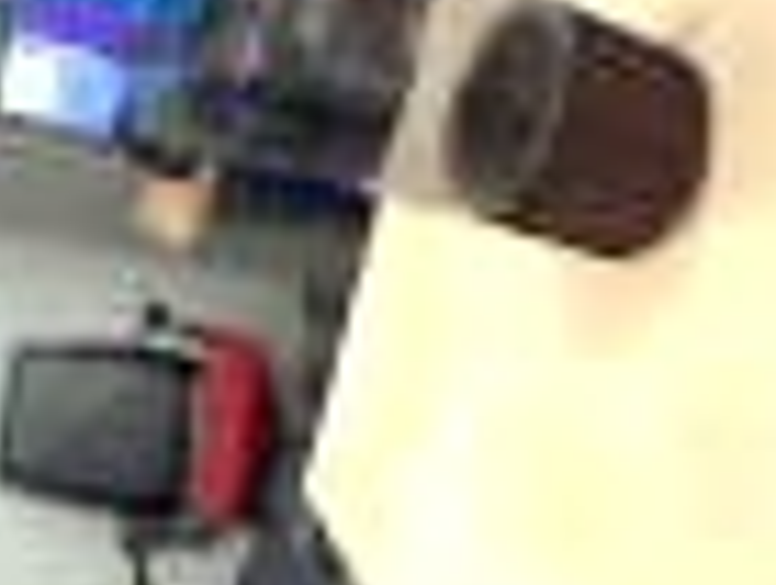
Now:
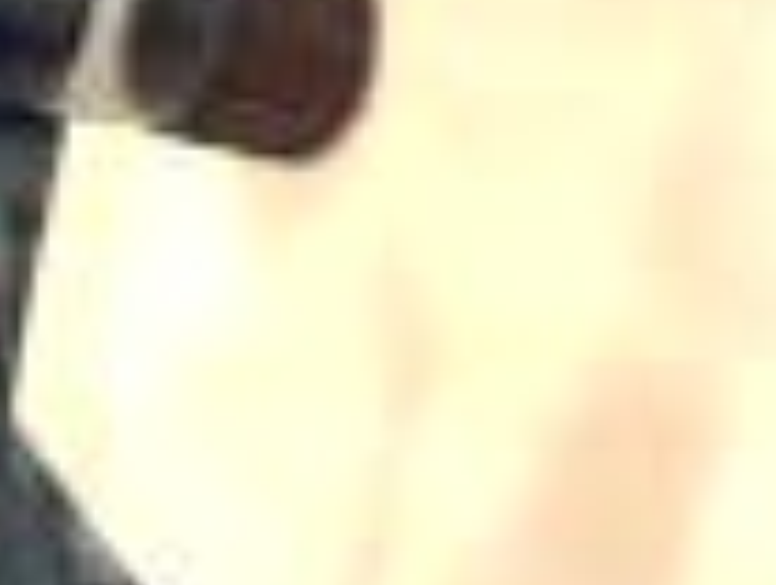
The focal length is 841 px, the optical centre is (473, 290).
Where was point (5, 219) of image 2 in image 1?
[304, 302]
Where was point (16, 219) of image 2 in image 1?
[315, 303]
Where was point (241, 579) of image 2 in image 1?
out of view
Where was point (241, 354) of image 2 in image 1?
[548, 453]
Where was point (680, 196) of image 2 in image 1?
out of view
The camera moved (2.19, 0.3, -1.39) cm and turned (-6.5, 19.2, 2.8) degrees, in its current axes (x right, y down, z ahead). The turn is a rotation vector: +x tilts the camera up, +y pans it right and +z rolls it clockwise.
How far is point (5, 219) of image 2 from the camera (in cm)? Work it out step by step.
Same point in image 1: (304, 302)
Lens distortion: too large to triangulate
Depth by eye: about 250.7 cm
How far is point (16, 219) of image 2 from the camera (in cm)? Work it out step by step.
Same point in image 1: (315, 303)
Lens distortion: too large to triangulate
Depth by eye: about 252.5 cm
